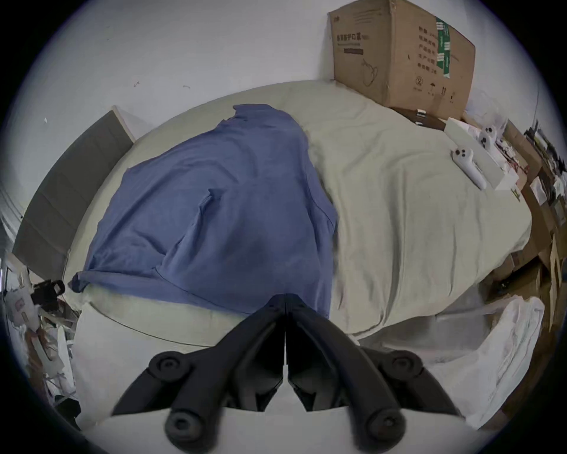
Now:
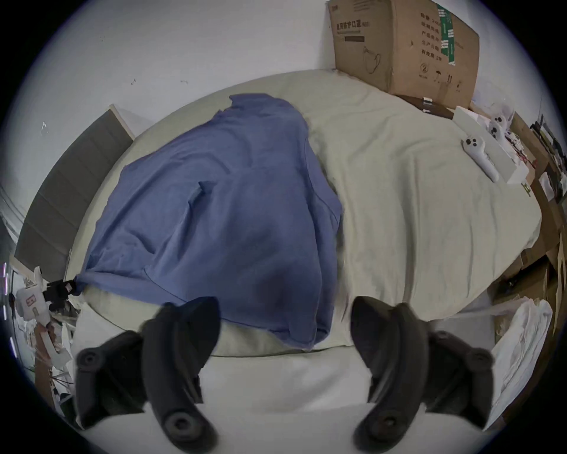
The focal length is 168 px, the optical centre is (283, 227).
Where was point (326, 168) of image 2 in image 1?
[323, 179]
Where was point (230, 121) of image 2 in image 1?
[235, 131]
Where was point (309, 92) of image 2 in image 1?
[308, 104]
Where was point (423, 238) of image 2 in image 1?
[408, 241]
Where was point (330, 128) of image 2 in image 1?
[327, 142]
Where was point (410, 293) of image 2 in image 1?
[396, 288]
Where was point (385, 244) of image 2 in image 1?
[374, 246]
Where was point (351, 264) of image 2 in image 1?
[345, 262]
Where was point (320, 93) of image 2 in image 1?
[319, 105]
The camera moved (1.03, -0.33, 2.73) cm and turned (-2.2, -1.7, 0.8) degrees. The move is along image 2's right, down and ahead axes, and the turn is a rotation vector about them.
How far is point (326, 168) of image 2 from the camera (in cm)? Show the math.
Same point in image 1: (323, 179)
Lens distortion: small
With the camera's turn undone = (323, 179) rotated by (2.2, 1.7, -0.8) degrees = (328, 171)
Parallax in y = 171 - 168 = 3 px, too small to triangulate
Depth ≈ 21.7 cm
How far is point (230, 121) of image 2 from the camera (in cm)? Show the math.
Same point in image 1: (235, 131)
Lens distortion: too large to triangulate
Depth ≈ 33.9 cm
